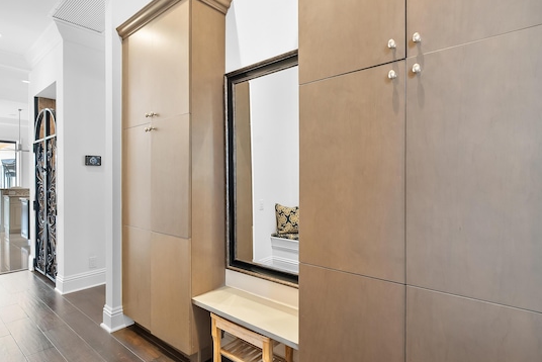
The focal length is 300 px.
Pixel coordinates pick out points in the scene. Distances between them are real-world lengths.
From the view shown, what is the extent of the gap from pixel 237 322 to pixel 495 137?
149 cm

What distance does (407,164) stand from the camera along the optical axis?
3.60 ft

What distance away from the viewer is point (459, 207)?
39.5 inches

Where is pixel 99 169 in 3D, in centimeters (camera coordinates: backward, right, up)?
(-374, -218, 15)

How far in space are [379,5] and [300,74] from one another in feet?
1.30

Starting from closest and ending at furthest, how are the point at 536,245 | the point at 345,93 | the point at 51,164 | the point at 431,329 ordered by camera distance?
the point at 536,245 < the point at 431,329 < the point at 345,93 < the point at 51,164

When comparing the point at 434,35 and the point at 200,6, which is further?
the point at 200,6

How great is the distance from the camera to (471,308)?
3.25 feet

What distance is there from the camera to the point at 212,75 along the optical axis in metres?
2.12

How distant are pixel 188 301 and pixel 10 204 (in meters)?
6.80

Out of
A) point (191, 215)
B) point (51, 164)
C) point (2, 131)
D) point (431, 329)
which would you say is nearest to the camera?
point (431, 329)

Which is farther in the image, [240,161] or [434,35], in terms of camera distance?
[240,161]

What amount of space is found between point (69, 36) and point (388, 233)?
4035 mm

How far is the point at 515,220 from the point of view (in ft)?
3.03

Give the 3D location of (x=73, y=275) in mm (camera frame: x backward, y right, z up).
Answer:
(-3457, -2339, -1117)

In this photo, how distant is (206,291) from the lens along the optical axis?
206 cm

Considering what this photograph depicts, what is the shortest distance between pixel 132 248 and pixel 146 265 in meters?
0.24

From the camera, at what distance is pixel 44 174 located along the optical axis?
3986 mm

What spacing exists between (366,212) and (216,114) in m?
1.36

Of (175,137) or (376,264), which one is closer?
(376,264)

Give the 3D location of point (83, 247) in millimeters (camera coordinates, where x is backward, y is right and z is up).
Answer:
(-3574, -2290, -807)

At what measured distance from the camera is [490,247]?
96 cm

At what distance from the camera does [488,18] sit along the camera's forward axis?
96 cm
